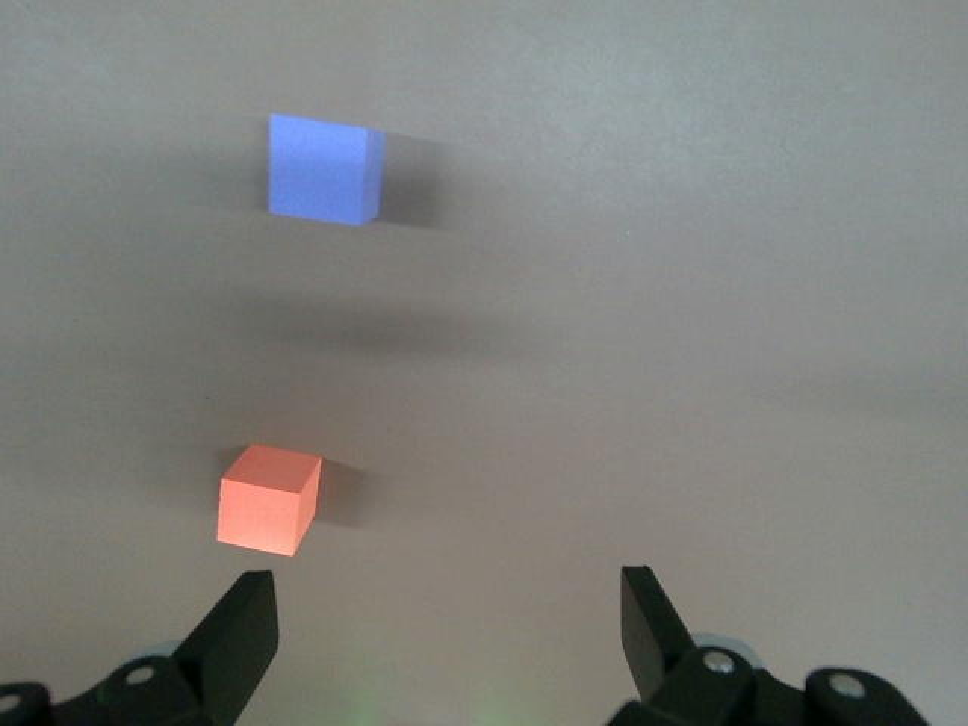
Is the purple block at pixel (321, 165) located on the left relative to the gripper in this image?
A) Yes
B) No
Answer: A)
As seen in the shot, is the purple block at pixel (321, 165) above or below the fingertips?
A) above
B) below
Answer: A)
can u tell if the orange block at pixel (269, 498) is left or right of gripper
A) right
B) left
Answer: B)
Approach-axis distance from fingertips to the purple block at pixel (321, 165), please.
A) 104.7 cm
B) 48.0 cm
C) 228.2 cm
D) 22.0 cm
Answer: D)
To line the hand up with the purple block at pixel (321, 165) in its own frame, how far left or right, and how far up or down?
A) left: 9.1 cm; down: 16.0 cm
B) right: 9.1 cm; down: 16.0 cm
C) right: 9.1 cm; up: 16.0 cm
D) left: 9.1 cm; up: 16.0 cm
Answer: D)
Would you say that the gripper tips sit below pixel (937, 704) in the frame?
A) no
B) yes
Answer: A)
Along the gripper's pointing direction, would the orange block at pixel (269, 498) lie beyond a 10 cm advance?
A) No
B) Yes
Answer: B)
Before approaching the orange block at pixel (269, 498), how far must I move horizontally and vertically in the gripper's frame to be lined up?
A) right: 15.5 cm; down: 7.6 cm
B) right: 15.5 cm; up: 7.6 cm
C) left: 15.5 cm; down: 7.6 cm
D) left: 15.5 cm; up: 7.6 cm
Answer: C)
